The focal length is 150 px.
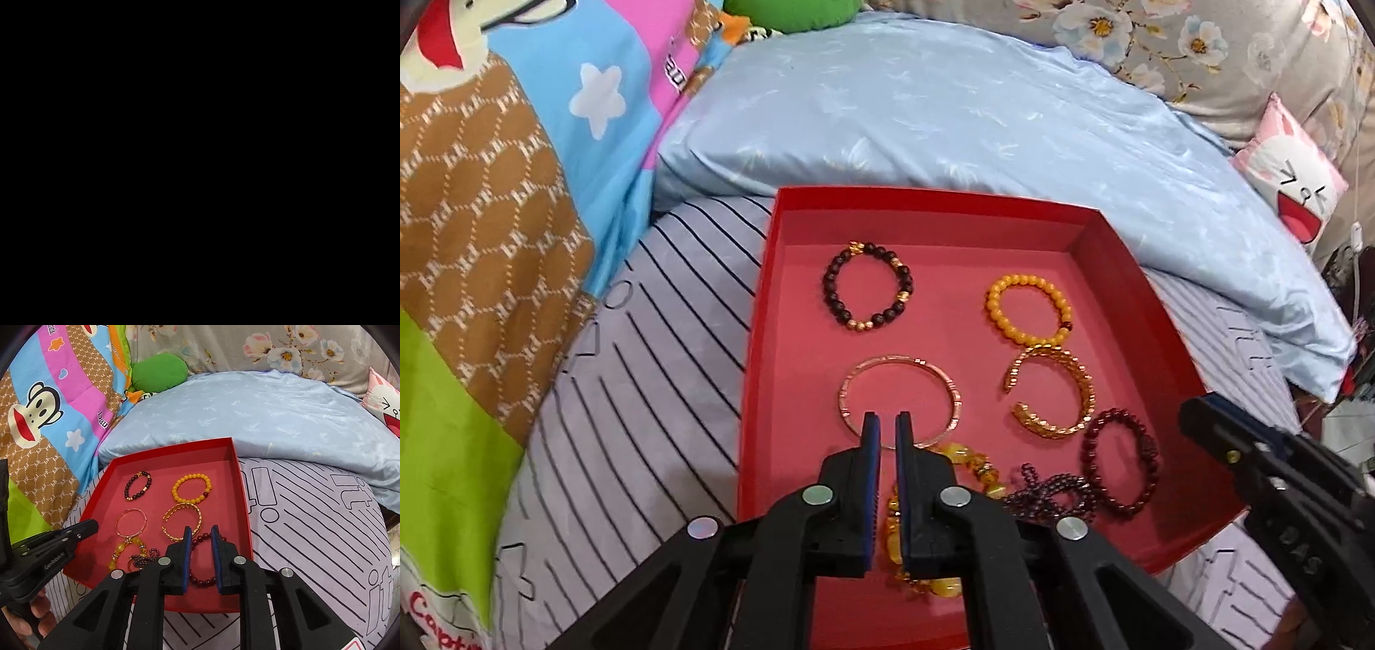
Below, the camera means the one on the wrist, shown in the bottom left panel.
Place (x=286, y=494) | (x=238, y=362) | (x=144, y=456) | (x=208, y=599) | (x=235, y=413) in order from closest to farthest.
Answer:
(x=208, y=599) < (x=286, y=494) < (x=144, y=456) < (x=235, y=413) < (x=238, y=362)

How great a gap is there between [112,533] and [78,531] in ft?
0.314

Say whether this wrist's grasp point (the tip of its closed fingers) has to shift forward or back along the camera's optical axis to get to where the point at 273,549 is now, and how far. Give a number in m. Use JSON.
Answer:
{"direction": "forward", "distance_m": 0.031}

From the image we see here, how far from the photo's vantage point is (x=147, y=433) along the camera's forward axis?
1.114ft

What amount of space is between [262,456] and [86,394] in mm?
552

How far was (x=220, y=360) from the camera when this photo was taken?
677 mm

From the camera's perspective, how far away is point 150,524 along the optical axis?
21.8 centimetres

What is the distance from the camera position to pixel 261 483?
22.7cm

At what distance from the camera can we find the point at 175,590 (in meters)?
0.061

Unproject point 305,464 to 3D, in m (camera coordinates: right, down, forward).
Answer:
(0.193, -0.054, 0.234)

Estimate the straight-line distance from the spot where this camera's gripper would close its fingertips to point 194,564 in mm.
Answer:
61

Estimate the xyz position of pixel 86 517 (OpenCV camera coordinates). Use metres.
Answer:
(-0.186, 0.040, 0.200)

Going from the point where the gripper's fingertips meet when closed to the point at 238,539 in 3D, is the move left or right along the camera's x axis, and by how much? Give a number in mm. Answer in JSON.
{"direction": "right", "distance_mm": 44}

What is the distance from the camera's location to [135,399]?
0.594 meters

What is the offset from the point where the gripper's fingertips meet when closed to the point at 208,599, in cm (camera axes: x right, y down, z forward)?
(0.6, 7.8, 0.9)

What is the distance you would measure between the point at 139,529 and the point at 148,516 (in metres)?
0.025

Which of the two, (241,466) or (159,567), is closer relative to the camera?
(159,567)

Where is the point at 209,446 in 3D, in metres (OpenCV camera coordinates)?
(0.015, -0.079, 0.257)

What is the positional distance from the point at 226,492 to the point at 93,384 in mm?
572

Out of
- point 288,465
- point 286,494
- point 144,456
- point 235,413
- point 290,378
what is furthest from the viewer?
point 290,378

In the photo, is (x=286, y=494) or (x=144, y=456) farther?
(x=144, y=456)

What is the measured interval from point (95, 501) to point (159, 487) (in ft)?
0.394

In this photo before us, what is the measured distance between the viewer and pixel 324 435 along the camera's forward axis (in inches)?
9.28

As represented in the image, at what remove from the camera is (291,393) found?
424 millimetres

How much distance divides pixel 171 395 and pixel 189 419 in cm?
34.8

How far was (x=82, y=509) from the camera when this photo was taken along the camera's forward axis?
0.897 feet

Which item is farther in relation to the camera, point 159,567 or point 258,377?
point 258,377
